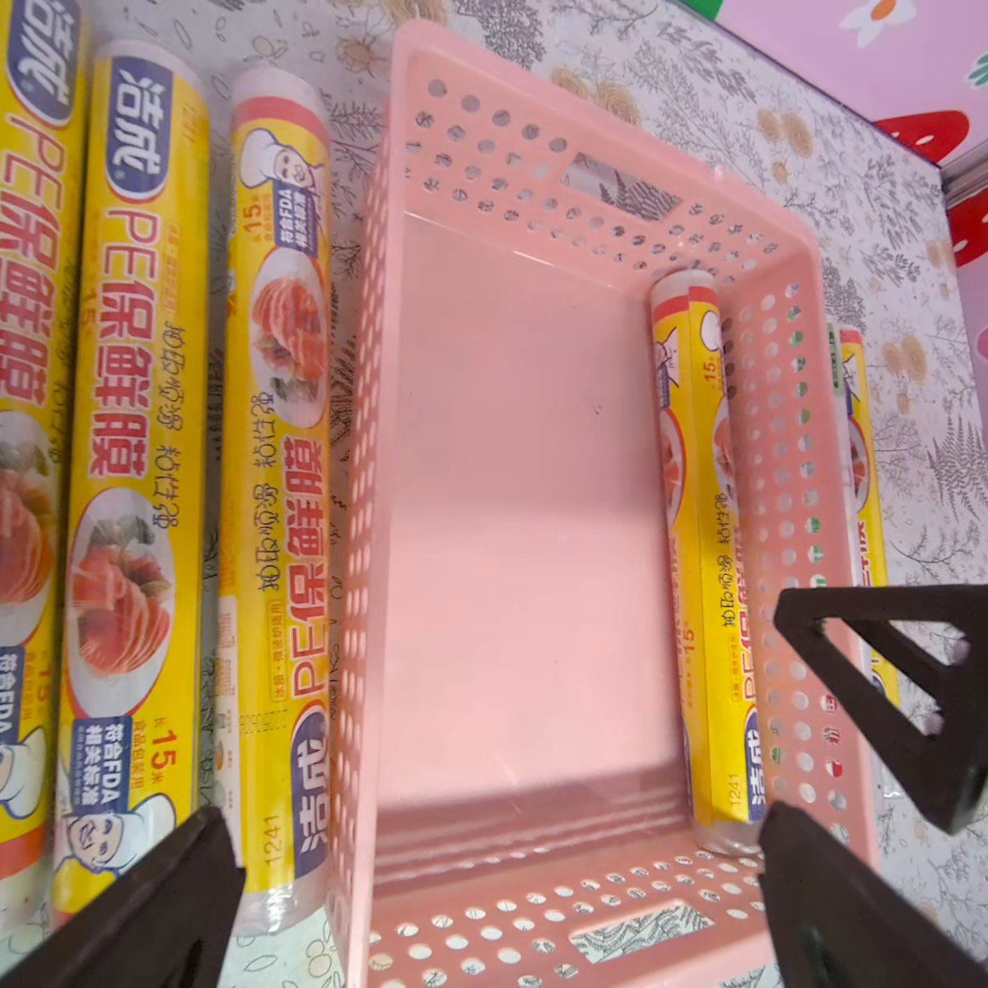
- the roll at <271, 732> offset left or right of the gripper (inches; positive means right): -3.2
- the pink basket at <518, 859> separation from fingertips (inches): 7.7
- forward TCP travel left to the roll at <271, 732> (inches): 3.0
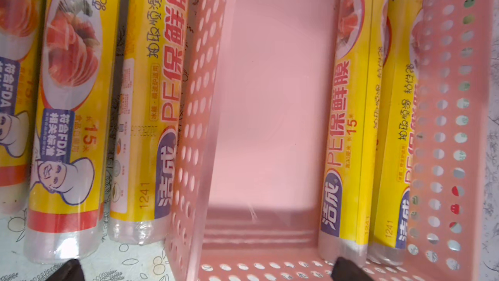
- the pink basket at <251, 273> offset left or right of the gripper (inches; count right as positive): +1.1
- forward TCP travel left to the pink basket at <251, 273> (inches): 2.3
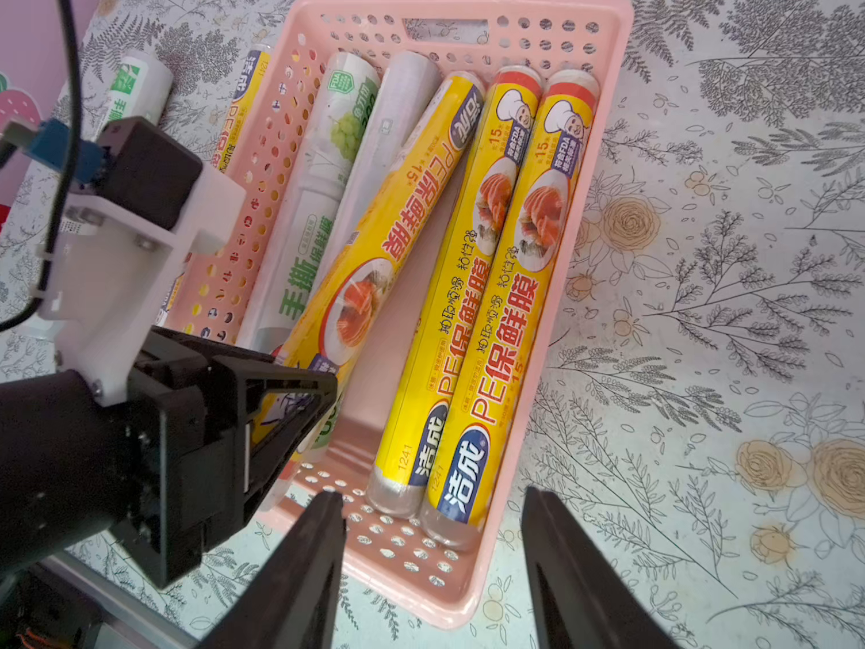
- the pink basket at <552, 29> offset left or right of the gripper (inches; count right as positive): +3.2
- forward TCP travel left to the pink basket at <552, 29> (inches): 9.7
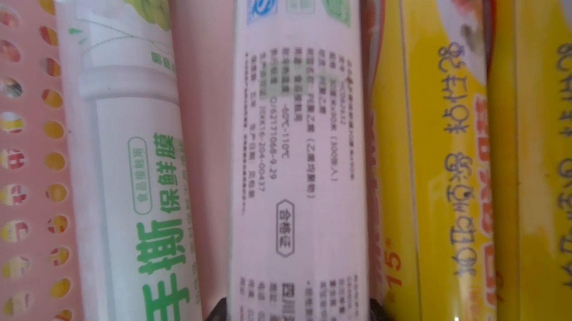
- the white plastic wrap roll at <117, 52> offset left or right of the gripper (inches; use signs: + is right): -3.2
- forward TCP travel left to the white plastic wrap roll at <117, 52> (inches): 2.2
